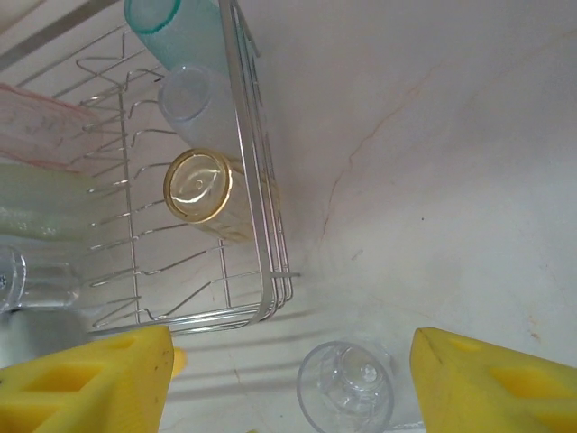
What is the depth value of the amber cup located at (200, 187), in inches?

10.0 inches

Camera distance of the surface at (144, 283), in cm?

39.4 centimetres

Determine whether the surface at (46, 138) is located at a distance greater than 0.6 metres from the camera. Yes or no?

no

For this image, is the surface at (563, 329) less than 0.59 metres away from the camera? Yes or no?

yes

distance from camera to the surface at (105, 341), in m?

0.080 metres

